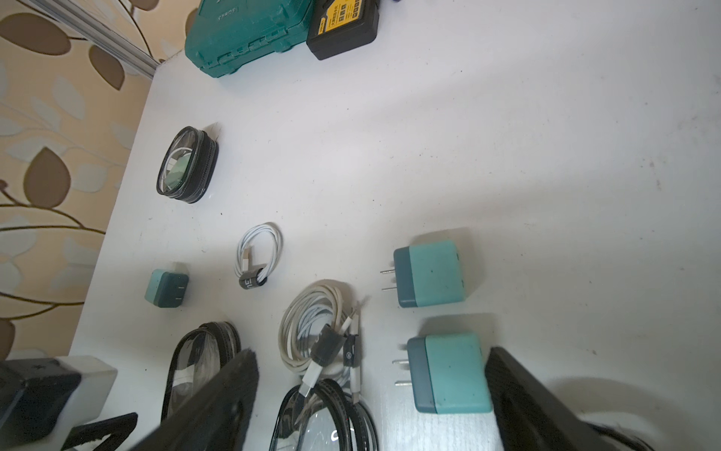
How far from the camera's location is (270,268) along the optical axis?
277mm

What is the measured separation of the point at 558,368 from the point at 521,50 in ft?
0.765

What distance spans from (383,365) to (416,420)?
0.040 m

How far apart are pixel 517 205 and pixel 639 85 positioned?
10.9 centimetres

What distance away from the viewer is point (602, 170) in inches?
6.75

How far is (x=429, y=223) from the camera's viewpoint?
0.707ft

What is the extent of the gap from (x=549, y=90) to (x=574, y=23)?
0.060 metres

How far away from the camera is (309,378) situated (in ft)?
0.616

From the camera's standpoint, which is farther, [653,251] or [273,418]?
[273,418]

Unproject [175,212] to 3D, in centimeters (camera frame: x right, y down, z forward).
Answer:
(-31.3, -1.3, 41.3)

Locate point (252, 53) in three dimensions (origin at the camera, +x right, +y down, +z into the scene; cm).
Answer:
(-17.5, -23.8, 38.6)

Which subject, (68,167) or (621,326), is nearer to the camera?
(621,326)

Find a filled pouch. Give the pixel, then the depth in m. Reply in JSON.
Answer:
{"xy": [186, 164], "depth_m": 0.368}

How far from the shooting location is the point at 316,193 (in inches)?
11.10

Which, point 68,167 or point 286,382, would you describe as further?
point 68,167

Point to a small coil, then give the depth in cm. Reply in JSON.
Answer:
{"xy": [243, 258], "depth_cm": 30.4}

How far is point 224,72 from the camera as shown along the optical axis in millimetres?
431

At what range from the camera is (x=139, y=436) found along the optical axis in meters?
0.309

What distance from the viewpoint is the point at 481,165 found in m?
0.209
